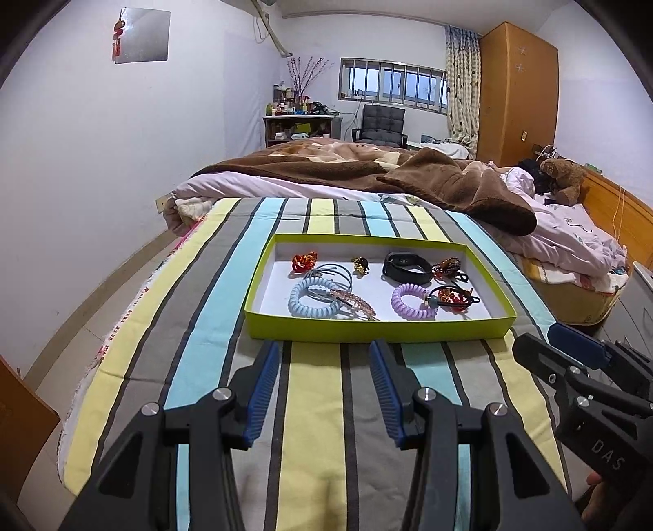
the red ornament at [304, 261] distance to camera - 30.0 cm
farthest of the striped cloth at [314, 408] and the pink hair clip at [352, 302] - the pink hair clip
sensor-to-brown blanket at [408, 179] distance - 73.0 cm
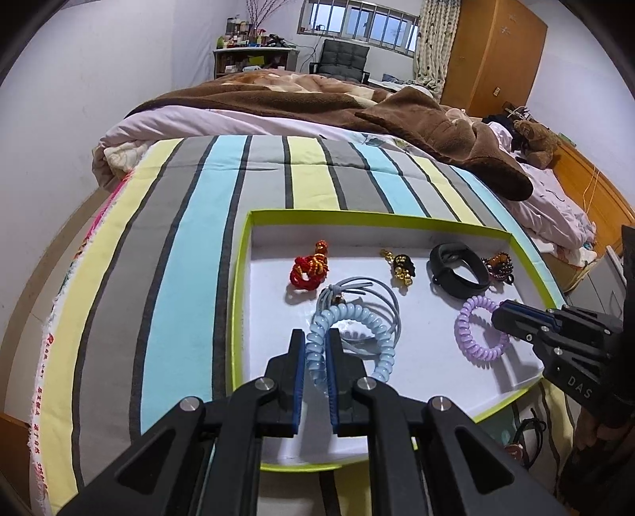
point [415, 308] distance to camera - 16.4 cm
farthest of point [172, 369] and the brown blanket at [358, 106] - the brown blanket at [358, 106]
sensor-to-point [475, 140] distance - 47.8 cm
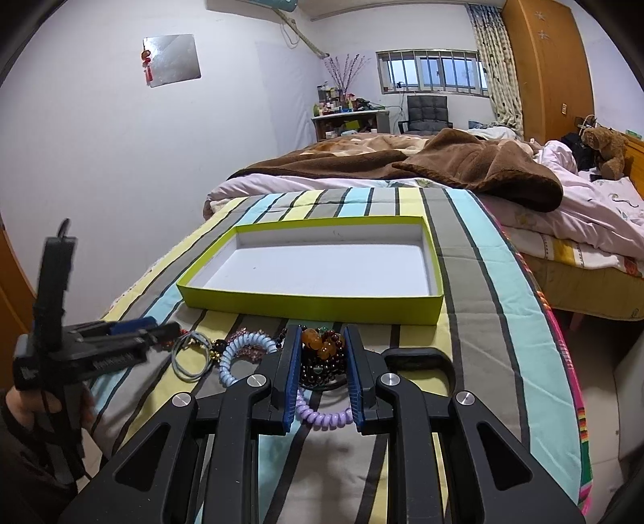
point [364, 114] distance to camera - 219.6 cm
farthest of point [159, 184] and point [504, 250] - point [159, 184]
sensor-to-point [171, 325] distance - 20.8 cm
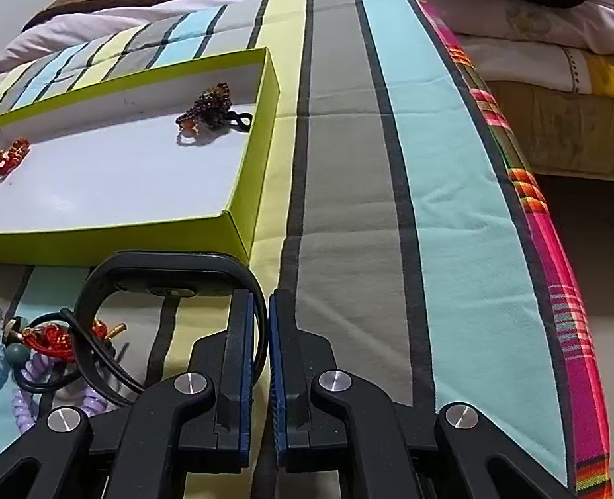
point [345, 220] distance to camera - 18.5 cm
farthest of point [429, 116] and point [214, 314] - point [429, 116]
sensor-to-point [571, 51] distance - 43.7 cm
